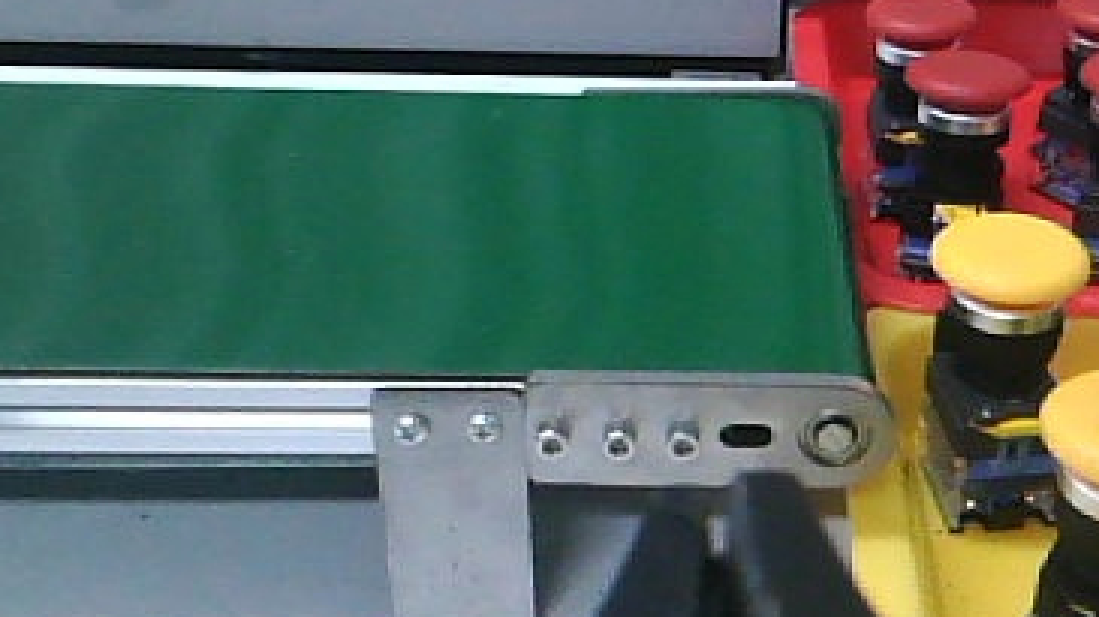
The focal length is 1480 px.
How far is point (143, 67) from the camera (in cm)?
65.1
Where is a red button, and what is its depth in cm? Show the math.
Position in the image: (968, 82)
Edge pixels: (907, 84), (1028, 84)
Size in the image = 1028 - 907 = 121 px
Actual size ~ 3.6 cm
Depth = focal length * actual size / size in the image = 1480 * 3.6 / 121 = 44.0 cm
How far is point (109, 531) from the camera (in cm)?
37.8
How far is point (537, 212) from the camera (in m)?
0.389
